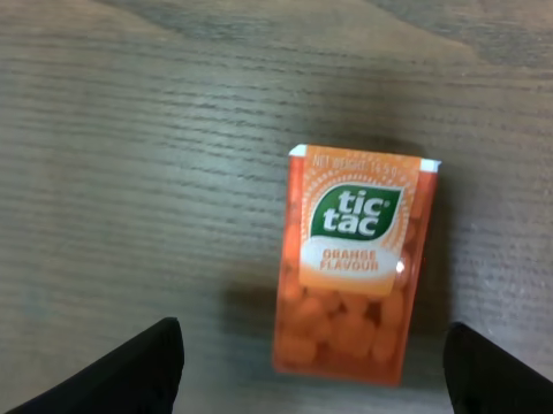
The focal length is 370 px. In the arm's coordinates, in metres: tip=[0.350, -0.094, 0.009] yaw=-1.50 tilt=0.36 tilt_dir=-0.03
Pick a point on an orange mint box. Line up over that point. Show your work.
Orange mint box: pixel (357, 270)
Where the gripper would land: (306, 339)
Error right in the picture ≈ 0.013 m
Error up in the picture ≈ 0.020 m
Picture right, in the arm's axes = (cos(yaw), sin(yaw)) = (cos(-1.50), sin(-1.50)) = (0.071, -0.997)
Picture up, in the arm's axes = (-sin(yaw), cos(yaw)) = (0.997, 0.071)
Move = error right * picture right + error up * picture up = 0.013 * (0.071, -0.997) + 0.020 * (0.997, 0.071) = (0.021, -0.012) m
New position = tip + move = (0.350, -0.094) + (0.021, -0.012) = (0.371, -0.106) m
Distance to move = sqrt(0.021^2 + (-0.012)^2) = 0.024 m
Lined up already (within 0.02 m)? 0.024 >= 0.02, so no
